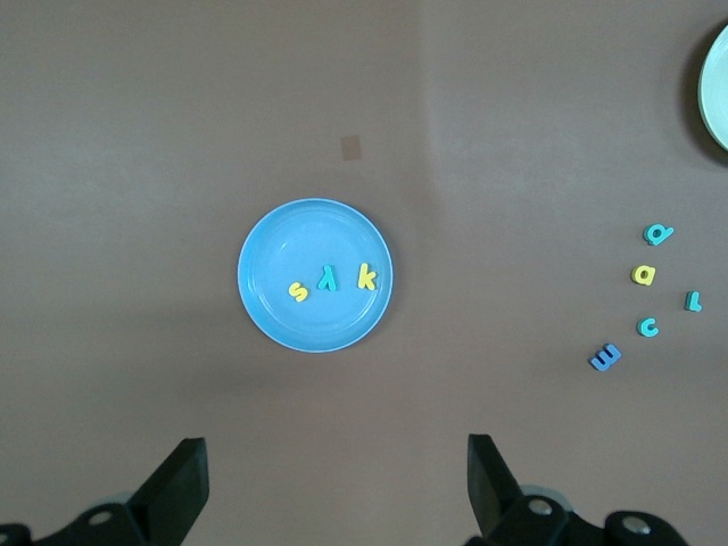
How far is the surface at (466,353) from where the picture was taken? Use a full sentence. Relative to the camera, the surface at (466,353) sits at a depth of 59.7 cm.
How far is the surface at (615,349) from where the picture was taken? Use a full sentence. Relative to the camera, the surface at (615,349) sits at a depth of 58.9 cm.
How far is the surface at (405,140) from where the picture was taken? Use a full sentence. Relative to the camera, the surface at (405,140) sits at a depth of 56.2 cm.
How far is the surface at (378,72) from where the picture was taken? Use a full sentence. Relative to the camera, the surface at (378,72) sits at a depth of 55.2 cm.
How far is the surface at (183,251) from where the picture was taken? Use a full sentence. Relative to the camera, the surface at (183,251) sits at a depth of 58.3 cm.
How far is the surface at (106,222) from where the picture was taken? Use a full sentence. Relative to the camera, the surface at (106,222) sits at a depth of 57.9 cm.
